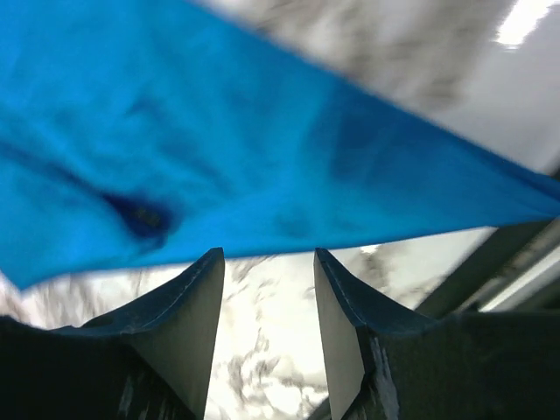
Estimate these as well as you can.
Q1. is the spot at pixel (394,174) more distant from the lens than the spot at pixel (339,361)
Reply YES or NO.
A1. YES

Q2. How far off is the spot at pixel (142,383) from whoever took this picture? Measure in centimeters.
A2. about 6.3 cm

Q3. Estimate the distance between the camera and the spot at pixel (455,234). Measure in centimeters.
A3. about 17.9 cm

Q4. is the camera less than 30 cm away from the spot at pixel (498,251)
Reply YES or NO.
A4. YES

Q5. Could you estimate how far the spot at pixel (17,209) is from the camera? Measure in centimeters.
A5. about 30.4 cm

Q6. How far does the spot at pixel (394,174) sit from the spot at pixel (17,209)? Measure in centimeters.
A6. about 32.3 cm

Q7. How far off is the spot at pixel (339,361) from the spot at pixel (498,251)? Measure in centimeters.
A7. about 13.8 cm

